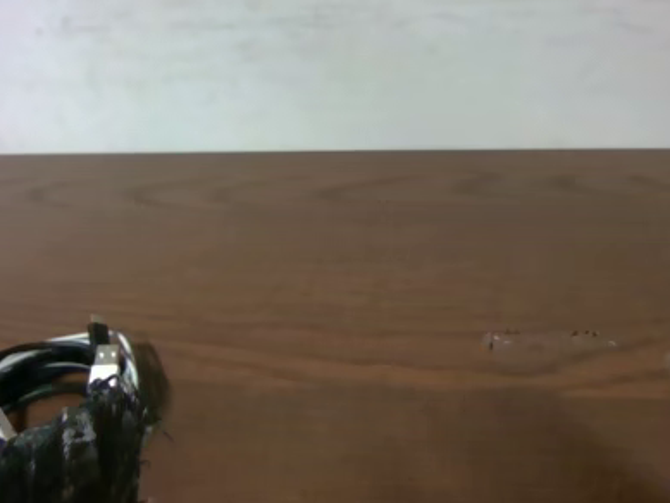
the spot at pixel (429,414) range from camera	0.308 m.
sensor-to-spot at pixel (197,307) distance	0.417 m.
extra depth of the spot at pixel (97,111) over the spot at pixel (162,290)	0.209 m.
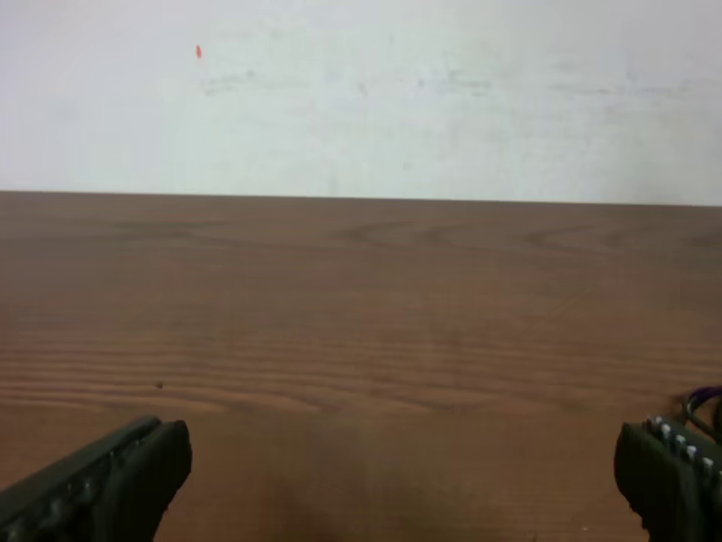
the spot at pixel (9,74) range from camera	0.579 m.
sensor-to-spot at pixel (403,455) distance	0.287 m.
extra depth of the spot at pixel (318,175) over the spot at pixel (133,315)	0.187 m.
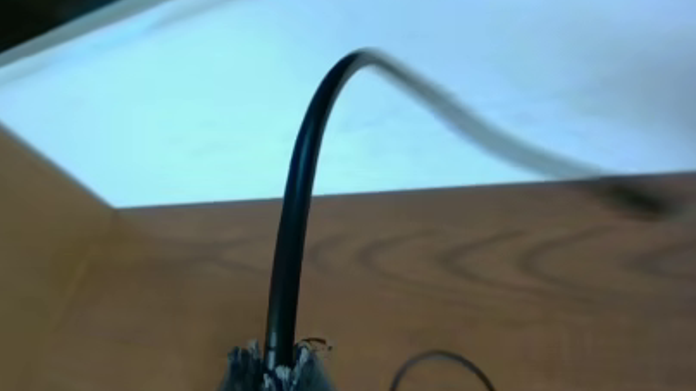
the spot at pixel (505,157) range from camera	0.680 m.
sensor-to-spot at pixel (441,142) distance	0.681 m.
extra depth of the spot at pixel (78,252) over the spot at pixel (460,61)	0.488 m.
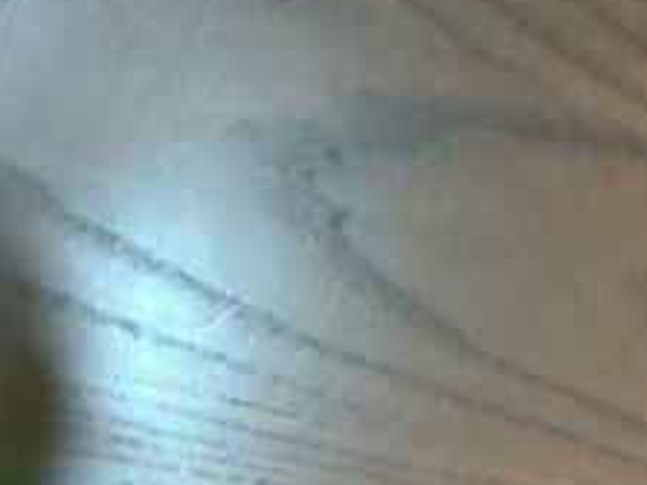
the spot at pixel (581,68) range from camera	0.192 m.
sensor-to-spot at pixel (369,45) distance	0.186 m.
